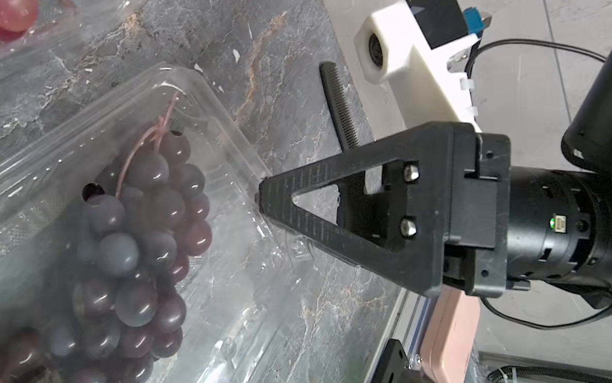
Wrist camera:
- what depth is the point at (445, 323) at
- Depth: 50.3 centimeters.
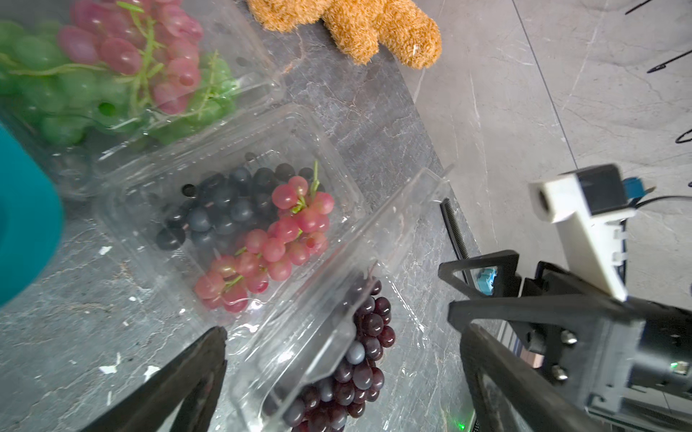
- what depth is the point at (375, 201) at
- Depth: 35.0 centimeters.
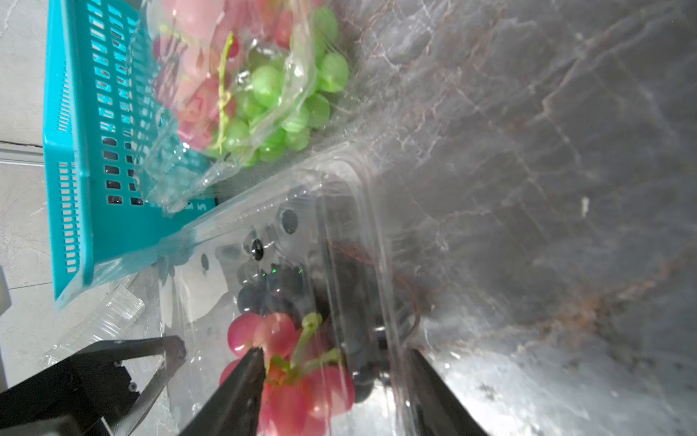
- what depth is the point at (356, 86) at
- Depth: 15.1 centimeters.
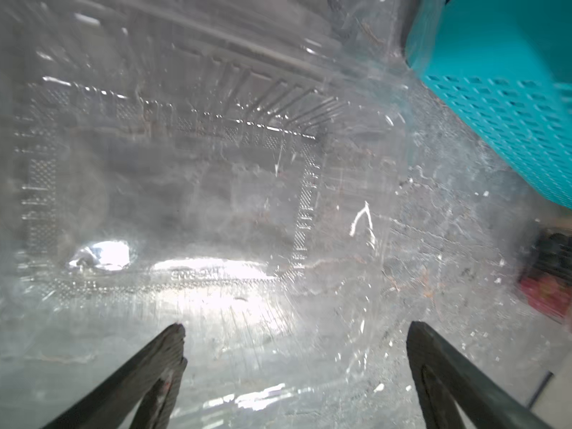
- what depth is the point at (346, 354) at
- Depth: 21.3 centimeters.
